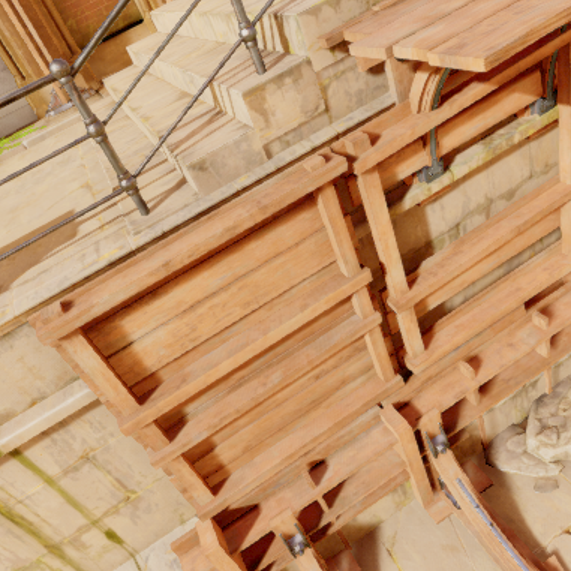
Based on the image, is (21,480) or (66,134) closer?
(21,480)

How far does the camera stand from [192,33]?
15.0 feet

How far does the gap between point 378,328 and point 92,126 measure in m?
2.45

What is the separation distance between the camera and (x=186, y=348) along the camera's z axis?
3133 mm

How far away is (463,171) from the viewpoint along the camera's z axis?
350cm

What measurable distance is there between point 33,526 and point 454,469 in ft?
11.0

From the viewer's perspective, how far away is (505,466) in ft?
15.6

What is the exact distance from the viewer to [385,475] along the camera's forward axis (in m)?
4.30

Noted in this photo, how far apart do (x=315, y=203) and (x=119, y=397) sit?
1730 millimetres

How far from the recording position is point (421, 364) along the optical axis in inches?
162

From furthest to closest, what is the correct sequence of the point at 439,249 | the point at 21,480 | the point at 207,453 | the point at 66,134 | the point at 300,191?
the point at 66,134 → the point at 439,249 → the point at 207,453 → the point at 21,480 → the point at 300,191

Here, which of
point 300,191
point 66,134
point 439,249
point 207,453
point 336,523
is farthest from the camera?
point 66,134

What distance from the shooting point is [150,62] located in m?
2.49

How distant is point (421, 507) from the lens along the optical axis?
4.79 metres

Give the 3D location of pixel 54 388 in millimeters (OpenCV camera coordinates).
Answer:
(-1485, 650, 3035)

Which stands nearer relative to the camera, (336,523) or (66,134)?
(336,523)

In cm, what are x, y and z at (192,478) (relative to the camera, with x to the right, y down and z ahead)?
(-70, 139, 362)

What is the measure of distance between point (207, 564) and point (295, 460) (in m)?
1.00

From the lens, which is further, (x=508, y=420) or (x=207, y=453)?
(x=508, y=420)

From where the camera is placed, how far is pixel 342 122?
119 inches

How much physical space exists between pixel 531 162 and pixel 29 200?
447 centimetres

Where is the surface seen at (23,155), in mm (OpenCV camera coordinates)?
(-3405, -1693, 5814)

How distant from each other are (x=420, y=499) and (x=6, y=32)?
7.66 metres
